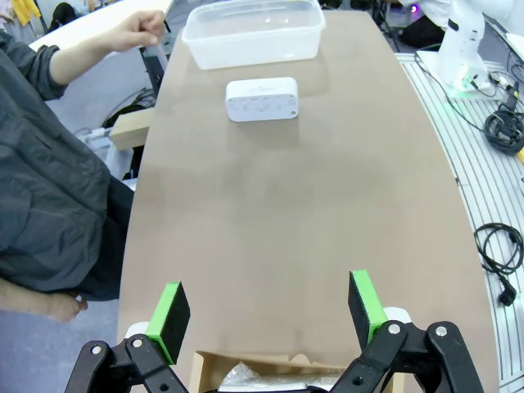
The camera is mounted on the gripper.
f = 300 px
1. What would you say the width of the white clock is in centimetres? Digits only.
8.4
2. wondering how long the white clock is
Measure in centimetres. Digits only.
13.3
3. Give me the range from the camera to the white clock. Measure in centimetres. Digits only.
52.0
